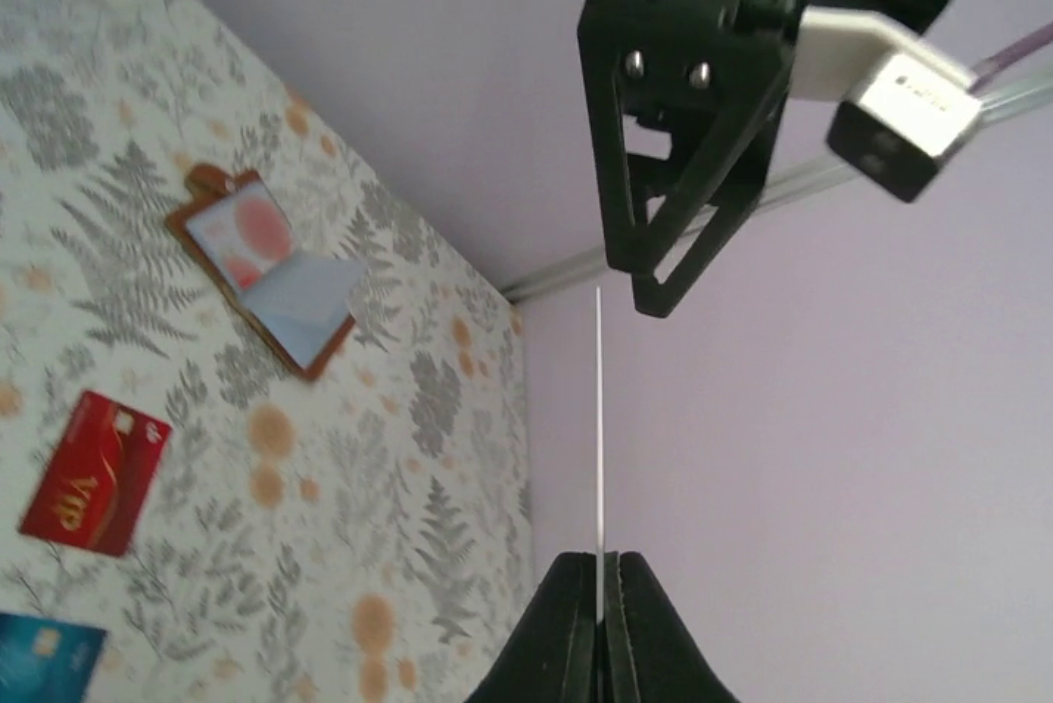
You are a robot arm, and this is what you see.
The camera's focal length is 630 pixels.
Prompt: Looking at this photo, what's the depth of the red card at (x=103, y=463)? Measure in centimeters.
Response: 35.5 cm

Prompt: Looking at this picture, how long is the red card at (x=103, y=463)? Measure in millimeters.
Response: 81 mm

